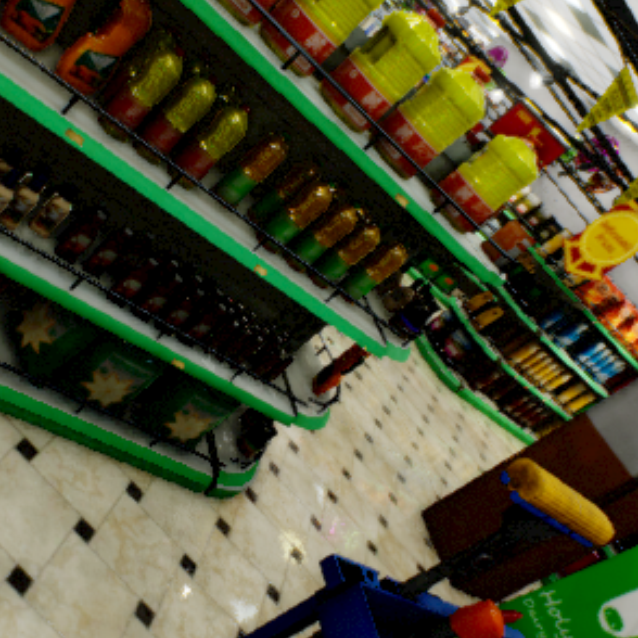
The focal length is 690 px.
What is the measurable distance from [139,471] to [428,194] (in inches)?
78.6

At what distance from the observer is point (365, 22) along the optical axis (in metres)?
17.8

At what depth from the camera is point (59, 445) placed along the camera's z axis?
3.15 m

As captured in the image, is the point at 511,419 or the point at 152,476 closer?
the point at 152,476

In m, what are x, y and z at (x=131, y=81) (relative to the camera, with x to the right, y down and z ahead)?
(-0.67, -0.83, 2.36)

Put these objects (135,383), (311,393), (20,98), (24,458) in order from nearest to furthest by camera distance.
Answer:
(20,98) → (24,458) → (135,383) → (311,393)

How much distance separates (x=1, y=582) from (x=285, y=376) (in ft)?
6.01

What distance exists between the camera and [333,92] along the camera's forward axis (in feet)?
8.71

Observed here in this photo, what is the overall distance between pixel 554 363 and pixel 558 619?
5184 millimetres

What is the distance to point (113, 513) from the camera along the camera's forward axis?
10.4ft

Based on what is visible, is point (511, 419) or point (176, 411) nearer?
point (176, 411)

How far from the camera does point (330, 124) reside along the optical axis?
246cm

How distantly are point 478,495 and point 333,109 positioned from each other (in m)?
4.07

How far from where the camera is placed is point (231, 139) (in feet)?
8.37

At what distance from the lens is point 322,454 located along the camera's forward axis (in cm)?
534

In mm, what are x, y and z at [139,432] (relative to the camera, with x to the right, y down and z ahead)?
(-937, 585, 3460)

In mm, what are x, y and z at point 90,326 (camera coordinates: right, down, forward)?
(-1031, 35, 2963)

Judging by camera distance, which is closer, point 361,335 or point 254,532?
point 361,335

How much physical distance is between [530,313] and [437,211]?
689 centimetres

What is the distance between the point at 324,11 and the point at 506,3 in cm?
76

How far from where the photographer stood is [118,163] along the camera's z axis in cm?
234

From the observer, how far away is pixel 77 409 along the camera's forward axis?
125 inches

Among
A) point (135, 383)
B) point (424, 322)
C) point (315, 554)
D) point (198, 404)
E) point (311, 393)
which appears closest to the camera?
point (135, 383)
